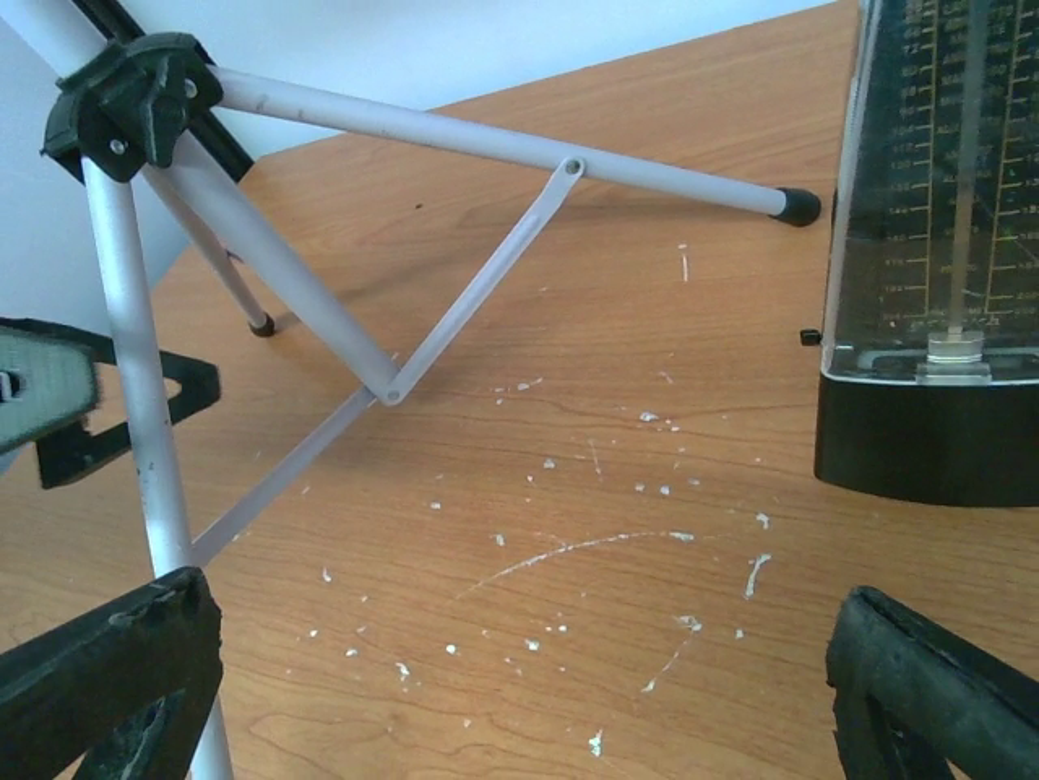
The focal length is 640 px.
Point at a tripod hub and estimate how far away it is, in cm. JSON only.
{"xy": [132, 98], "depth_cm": 20.4}
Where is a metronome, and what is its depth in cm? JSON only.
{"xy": [934, 325], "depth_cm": 19.4}
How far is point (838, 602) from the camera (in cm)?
23.6
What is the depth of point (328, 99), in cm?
24.3
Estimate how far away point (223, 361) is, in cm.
54.4
